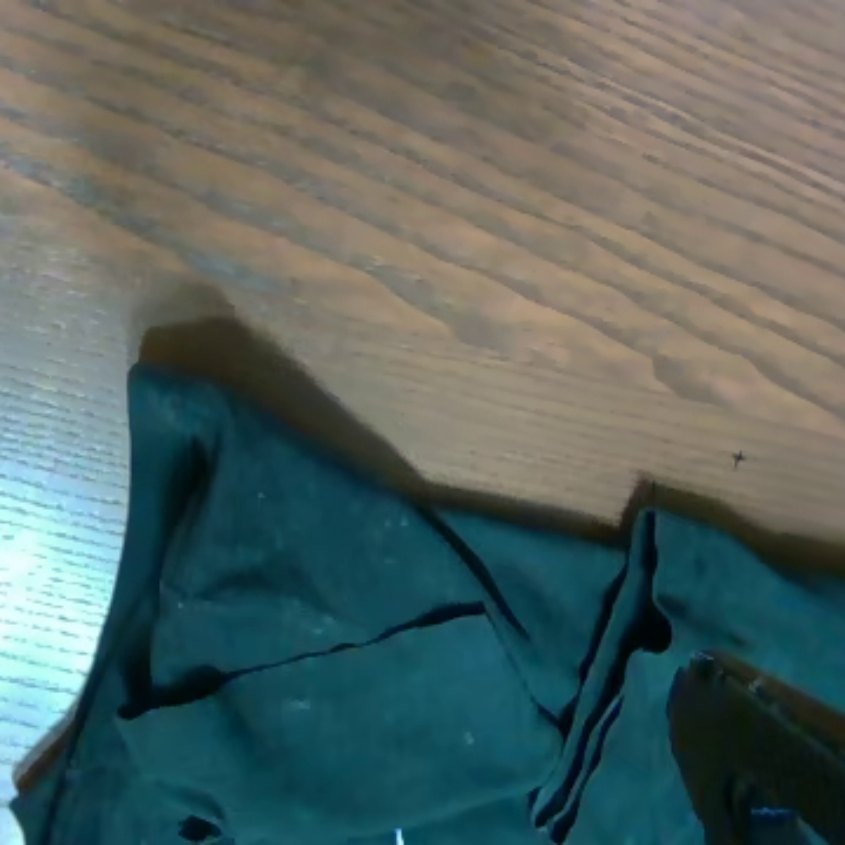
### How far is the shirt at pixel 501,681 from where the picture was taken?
approximately 261 millimeters

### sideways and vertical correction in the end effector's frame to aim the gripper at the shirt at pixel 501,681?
right 65 millimeters, then down 122 millimeters

